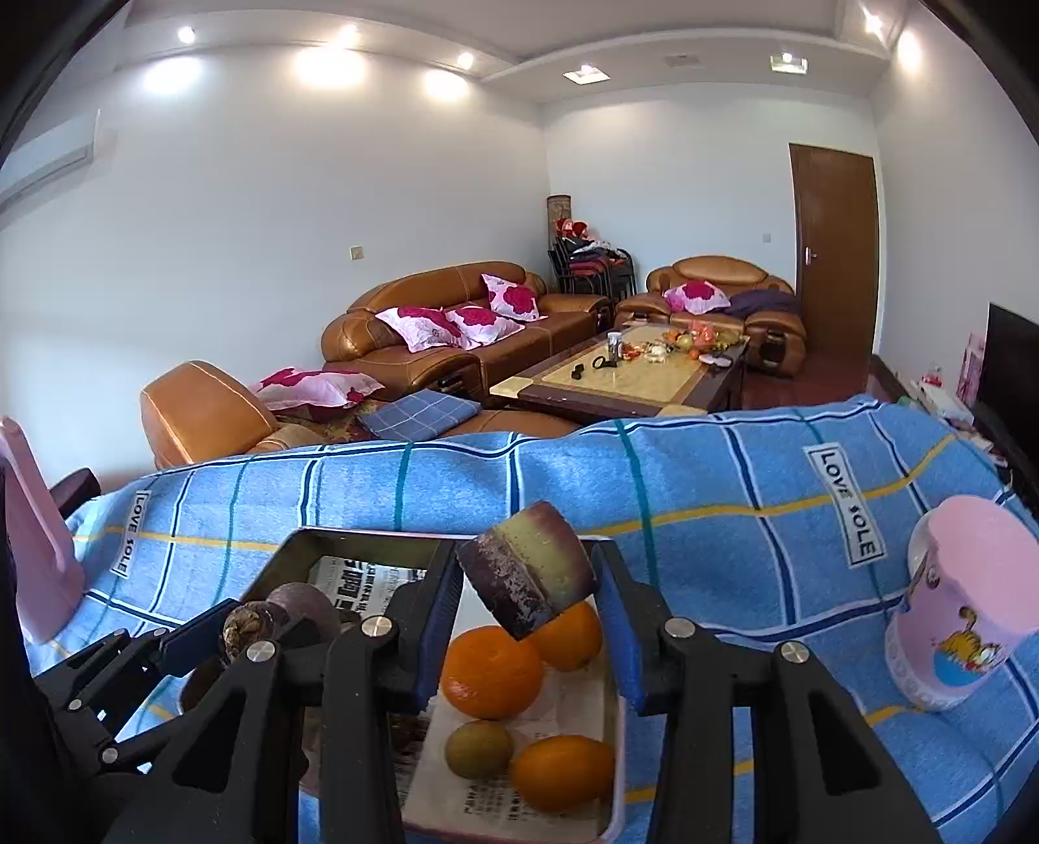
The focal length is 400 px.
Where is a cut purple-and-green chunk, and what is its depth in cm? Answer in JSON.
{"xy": [526, 572], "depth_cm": 10.6}
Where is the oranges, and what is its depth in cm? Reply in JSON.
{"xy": [492, 672], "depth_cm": 14.7}
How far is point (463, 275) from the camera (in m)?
2.773
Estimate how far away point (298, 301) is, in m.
2.020
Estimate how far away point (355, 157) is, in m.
2.003
